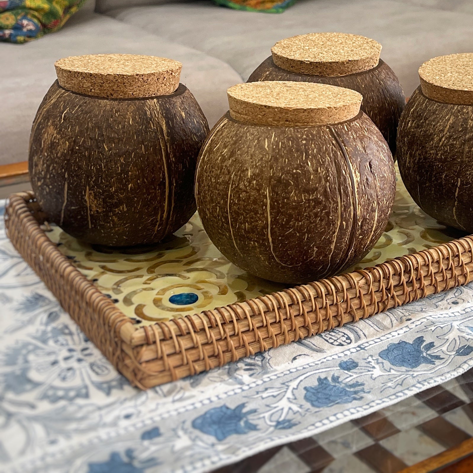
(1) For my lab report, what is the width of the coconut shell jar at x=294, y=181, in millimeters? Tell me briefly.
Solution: Approximately 117 millimetres.
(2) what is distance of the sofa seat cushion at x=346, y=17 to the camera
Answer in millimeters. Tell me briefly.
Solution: Looks like 1596 millimetres.
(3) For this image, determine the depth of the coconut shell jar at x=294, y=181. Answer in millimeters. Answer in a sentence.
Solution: The depth is 656 millimetres.
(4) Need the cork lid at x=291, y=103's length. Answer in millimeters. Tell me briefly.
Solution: Around 78 millimetres, longest side.
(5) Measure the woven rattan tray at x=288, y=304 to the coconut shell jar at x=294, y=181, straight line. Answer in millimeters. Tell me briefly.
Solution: Around 73 millimetres.
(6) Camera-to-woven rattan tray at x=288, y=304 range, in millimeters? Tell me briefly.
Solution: About 665 millimetres from the camera.
